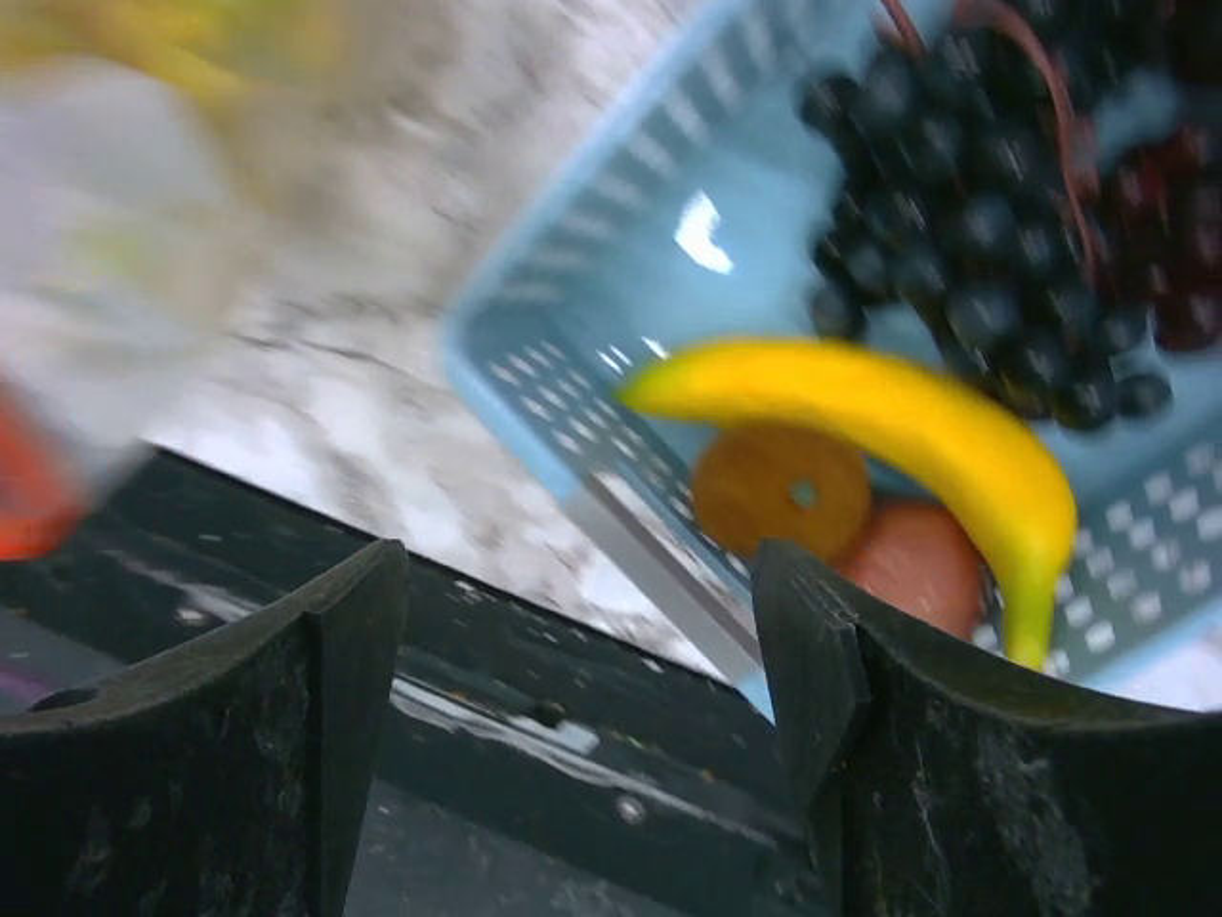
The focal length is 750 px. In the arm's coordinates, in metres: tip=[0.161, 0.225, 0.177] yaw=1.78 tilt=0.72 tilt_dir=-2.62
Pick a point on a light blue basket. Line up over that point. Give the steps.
Light blue basket: at (663, 243)
Spot straight below the gripper: (691, 431)
Error right in the picture ≈ -0.012 m
Error up in the picture ≈ 0.071 m
Picture right, in the arm's axes = (cos(yaw), sin(yaw)) = (cos(1.78), sin(1.78)) = (-0.208, 0.978)
Picture up, in the arm's axes = (-sin(yaw), cos(yaw)) = (-0.978, -0.208)
Move = error right * picture right + error up * picture up = -0.012 * (-0.208, 0.978) + 0.071 * (-0.978, -0.208) = (-0.067, -0.027) m
Target = tip + move = (0.161, 0.225) + (-0.067, -0.027) = (0.094, 0.198) m
Distance to move = sqrt((-0.067)^2 + (-0.027)^2) = 0.072 m
Lined up before moving (within 0.02 m)? 0.072 >= 0.02, so no
